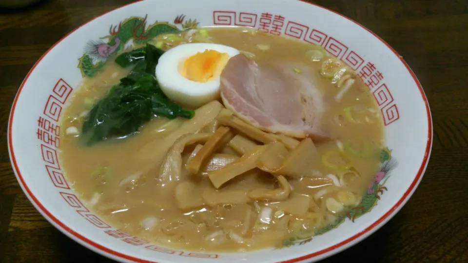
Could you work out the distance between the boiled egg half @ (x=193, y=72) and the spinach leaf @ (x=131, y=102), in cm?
4.1 cm
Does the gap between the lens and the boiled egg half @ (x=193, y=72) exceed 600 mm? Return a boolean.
false
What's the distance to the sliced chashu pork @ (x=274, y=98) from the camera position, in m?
0.262 m
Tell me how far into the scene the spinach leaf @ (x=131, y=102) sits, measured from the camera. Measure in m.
0.271 m
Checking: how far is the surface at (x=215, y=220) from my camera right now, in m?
0.224 m
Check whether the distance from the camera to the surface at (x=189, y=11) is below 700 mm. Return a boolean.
true
